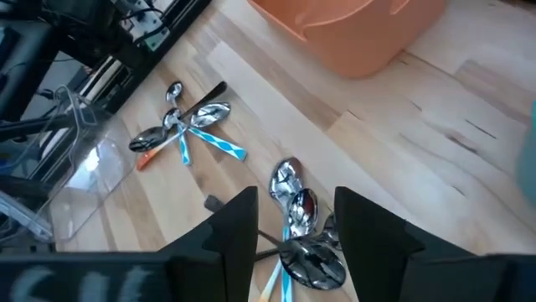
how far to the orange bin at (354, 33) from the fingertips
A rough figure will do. 0.19 m
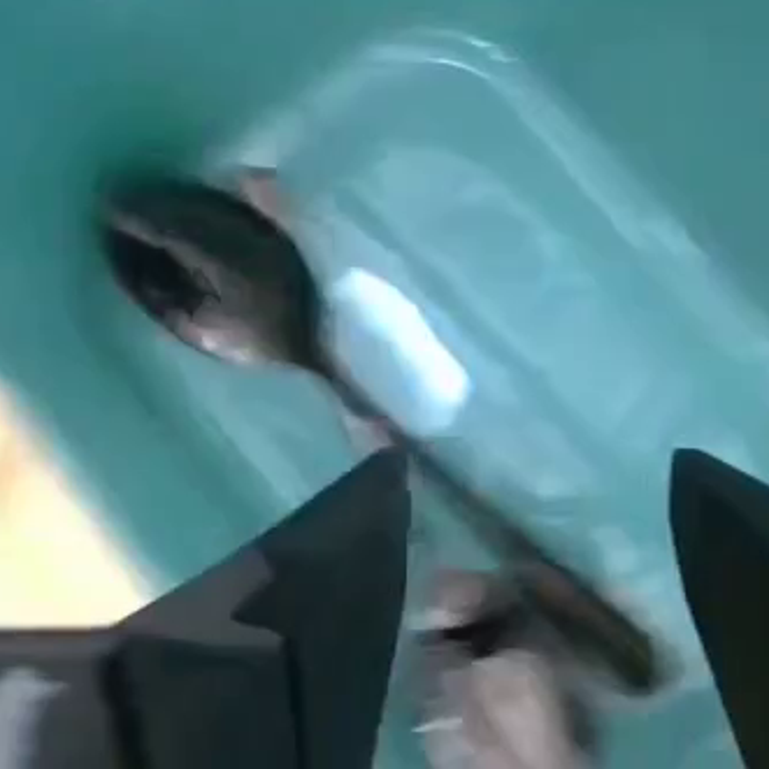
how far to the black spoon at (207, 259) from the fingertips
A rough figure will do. 0.13 m
